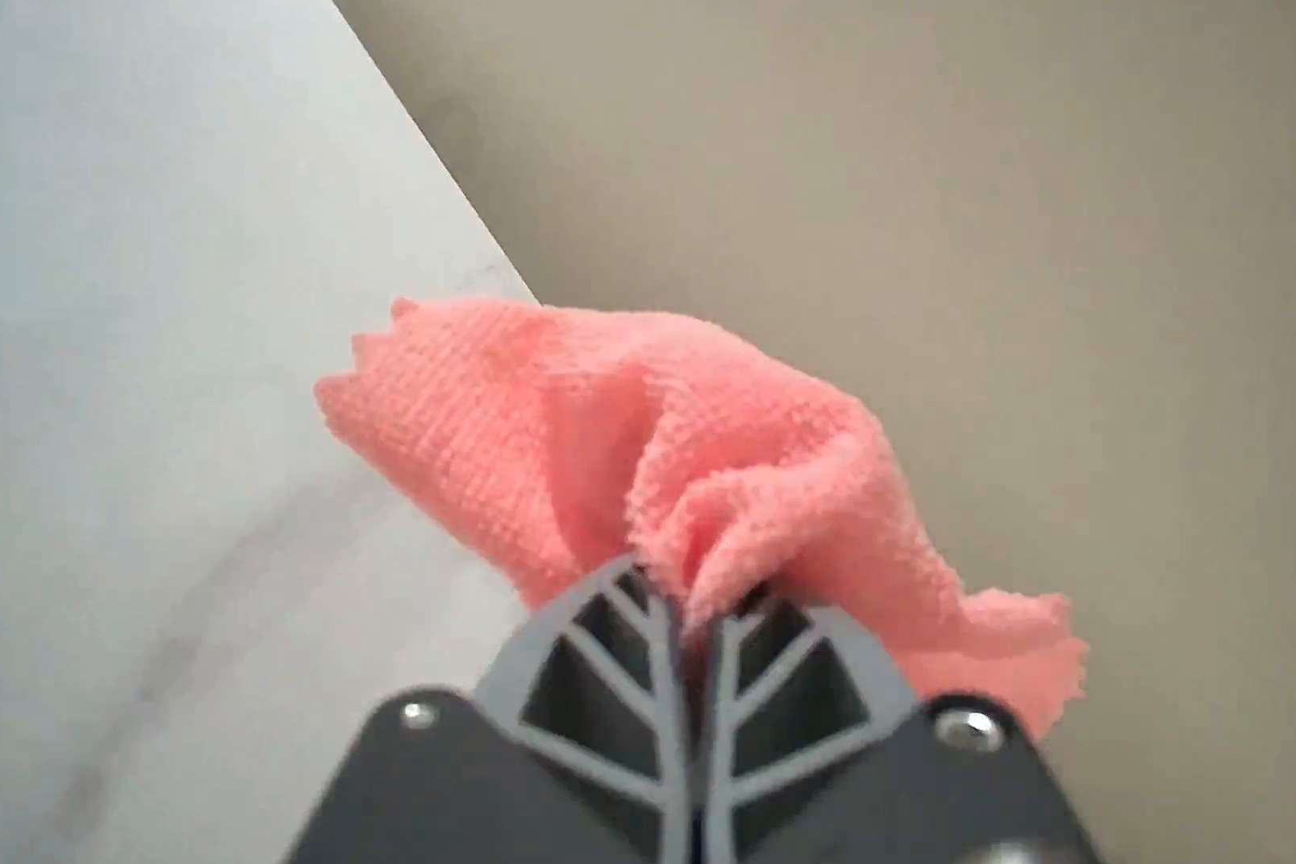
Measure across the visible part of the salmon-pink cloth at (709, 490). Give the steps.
Real span ≈ 4.0 cm
Edges: (681, 604), (747, 343)
Span in pixels = √((747 - 681)² + (604 - 343)²) = 269 px
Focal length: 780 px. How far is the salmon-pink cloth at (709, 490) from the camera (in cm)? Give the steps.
Depth = focal length × real span / span in pixels = 780 × 4.0 / 269 = 11.6 cm
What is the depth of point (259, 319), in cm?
38.1
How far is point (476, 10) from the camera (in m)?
0.99
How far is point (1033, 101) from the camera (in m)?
0.79
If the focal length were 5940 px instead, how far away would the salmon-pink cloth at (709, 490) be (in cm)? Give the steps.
Depth = focal length × real span / span in pixels = 5940 × 4.0 / 269 = 88.3 cm
